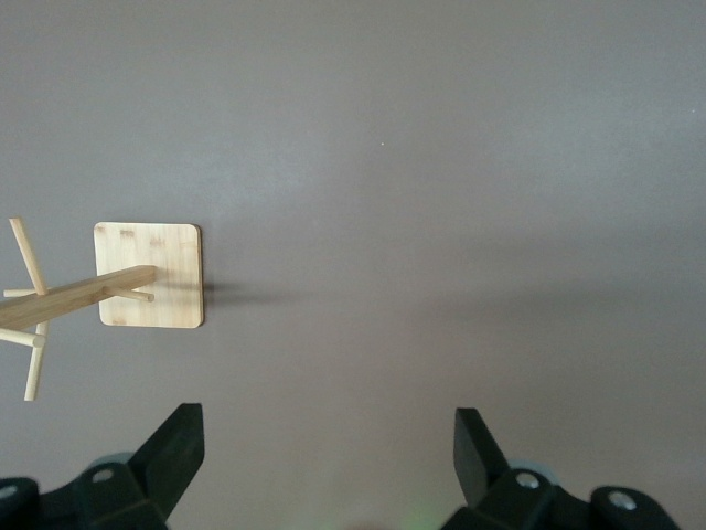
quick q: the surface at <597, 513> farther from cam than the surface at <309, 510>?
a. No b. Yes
a
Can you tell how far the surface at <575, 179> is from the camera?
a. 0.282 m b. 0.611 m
b
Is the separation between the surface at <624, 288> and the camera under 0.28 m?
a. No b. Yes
a
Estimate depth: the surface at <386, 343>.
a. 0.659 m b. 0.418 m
a
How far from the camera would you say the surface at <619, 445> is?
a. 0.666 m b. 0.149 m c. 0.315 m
a
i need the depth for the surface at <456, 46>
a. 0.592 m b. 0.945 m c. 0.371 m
a
